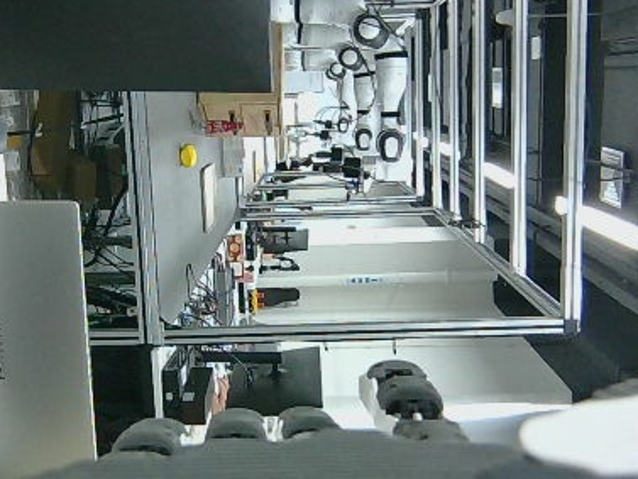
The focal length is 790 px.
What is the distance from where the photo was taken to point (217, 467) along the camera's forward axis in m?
0.097

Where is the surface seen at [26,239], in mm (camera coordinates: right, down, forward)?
(-299, 0, 783)

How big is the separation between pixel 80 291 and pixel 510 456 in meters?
0.760

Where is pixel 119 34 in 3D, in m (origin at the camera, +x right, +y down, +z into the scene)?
(-0.195, -0.200, 0.755)

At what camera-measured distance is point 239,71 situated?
0.792 meters

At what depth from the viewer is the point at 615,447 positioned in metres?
0.092

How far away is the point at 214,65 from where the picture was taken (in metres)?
0.788

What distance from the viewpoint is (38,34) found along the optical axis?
2.471 ft

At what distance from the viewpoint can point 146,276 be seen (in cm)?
176.8

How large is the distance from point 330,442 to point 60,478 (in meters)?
0.035

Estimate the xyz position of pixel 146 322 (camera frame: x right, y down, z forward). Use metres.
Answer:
(-0.386, 0.185, 1.730)

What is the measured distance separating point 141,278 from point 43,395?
36.97 inches

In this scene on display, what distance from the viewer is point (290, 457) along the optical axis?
9.9cm

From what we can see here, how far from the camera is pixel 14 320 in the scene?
810 mm

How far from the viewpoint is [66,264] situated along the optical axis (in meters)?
0.796

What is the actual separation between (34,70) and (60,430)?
388mm
